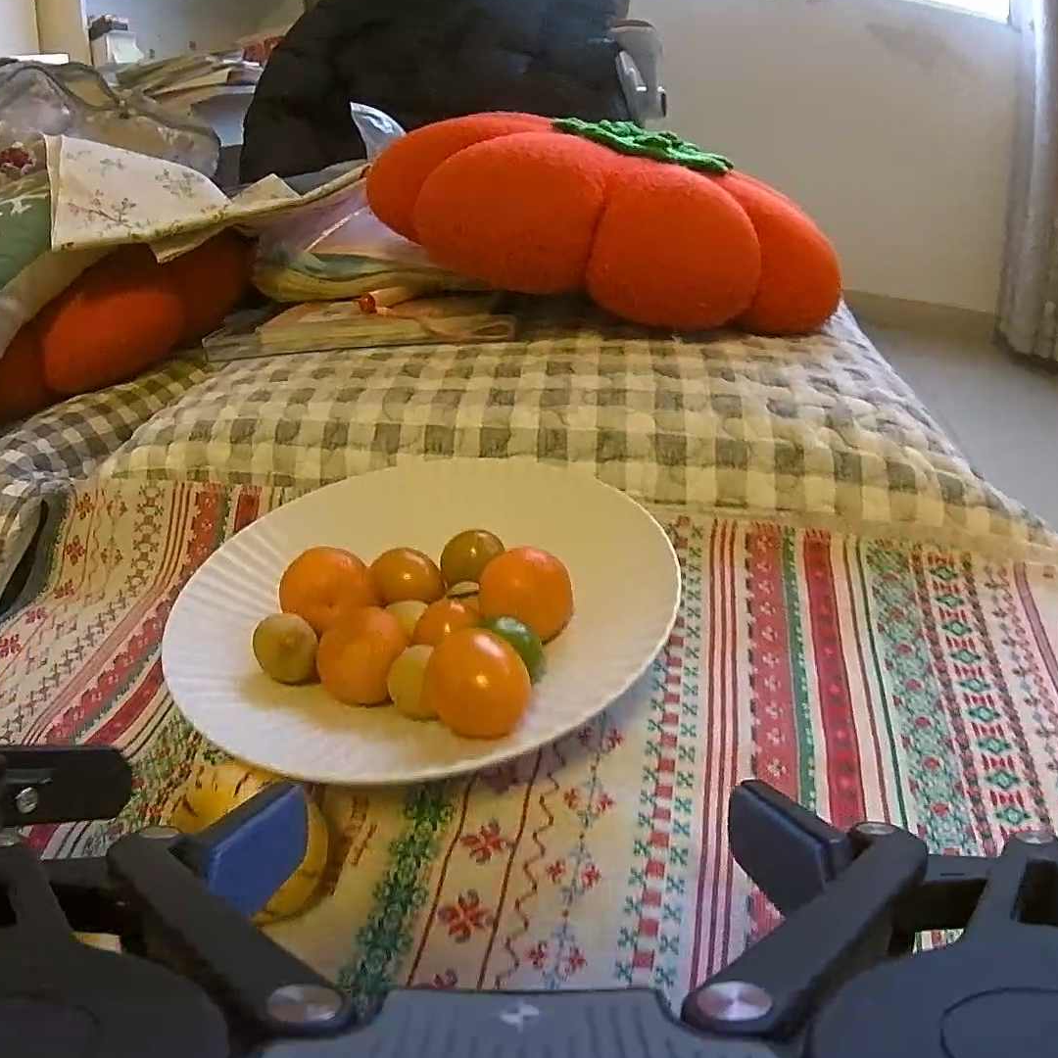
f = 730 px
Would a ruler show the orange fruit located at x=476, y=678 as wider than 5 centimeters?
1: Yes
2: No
2: No
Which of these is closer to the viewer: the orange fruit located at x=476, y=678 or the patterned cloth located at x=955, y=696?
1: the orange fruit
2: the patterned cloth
1: the orange fruit
